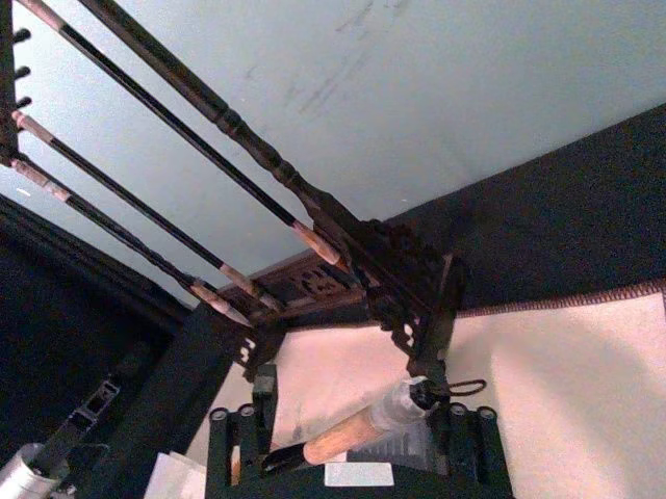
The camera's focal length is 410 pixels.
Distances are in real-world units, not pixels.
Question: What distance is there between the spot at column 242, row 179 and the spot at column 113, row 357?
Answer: ~94.4 cm

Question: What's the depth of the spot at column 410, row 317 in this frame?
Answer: ~27.4 cm

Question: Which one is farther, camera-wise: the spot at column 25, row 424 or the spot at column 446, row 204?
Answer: The spot at column 25, row 424

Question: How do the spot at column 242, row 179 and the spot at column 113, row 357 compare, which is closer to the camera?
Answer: The spot at column 242, row 179

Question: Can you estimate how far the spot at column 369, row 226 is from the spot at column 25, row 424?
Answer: ~96.3 cm

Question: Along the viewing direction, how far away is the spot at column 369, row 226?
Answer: ~26.6 cm

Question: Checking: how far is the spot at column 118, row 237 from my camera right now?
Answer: ~38.9 cm

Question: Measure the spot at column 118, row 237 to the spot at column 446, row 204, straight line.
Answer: ~32.0 cm

